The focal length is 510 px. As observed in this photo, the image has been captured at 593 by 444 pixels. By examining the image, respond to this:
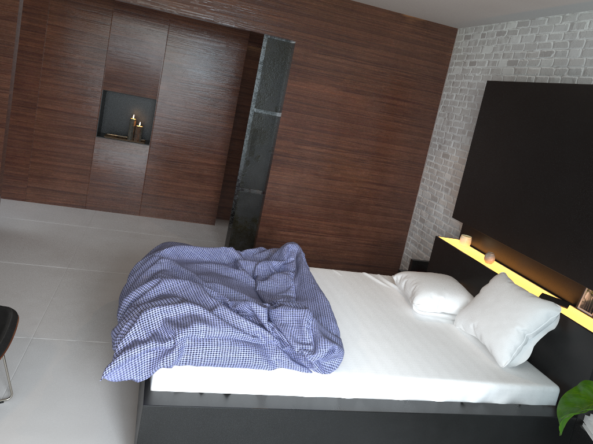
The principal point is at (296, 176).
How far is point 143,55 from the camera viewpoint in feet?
17.5

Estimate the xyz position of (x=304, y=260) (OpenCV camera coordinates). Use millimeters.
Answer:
(60, 597, 3631)

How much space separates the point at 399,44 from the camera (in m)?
4.70

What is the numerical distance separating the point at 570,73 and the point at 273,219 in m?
2.68

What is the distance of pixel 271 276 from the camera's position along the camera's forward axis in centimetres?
303

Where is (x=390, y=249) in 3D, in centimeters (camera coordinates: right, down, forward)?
(93, 73, 511)

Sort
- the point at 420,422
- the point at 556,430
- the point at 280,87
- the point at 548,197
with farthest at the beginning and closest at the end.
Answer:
1. the point at 280,87
2. the point at 548,197
3. the point at 556,430
4. the point at 420,422

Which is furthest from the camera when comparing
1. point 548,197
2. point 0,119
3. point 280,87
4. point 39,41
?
point 39,41

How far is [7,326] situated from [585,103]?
10.6 ft

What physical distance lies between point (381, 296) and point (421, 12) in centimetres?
249

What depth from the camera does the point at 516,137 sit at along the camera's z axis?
139 inches

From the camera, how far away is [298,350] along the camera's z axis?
2281mm

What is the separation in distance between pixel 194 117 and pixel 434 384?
156 inches

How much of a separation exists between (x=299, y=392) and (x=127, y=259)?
254cm

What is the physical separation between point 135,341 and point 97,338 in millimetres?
1085

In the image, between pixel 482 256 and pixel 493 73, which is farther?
pixel 493 73

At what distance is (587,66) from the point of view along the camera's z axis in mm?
3268

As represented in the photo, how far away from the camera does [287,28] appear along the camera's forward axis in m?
4.43

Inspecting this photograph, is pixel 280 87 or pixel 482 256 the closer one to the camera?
pixel 482 256

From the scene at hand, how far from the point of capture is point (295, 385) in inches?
89.8

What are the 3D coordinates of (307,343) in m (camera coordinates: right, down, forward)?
(0.05, 0.76, 2.32)

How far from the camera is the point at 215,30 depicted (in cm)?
546

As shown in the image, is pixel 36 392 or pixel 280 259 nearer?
pixel 36 392
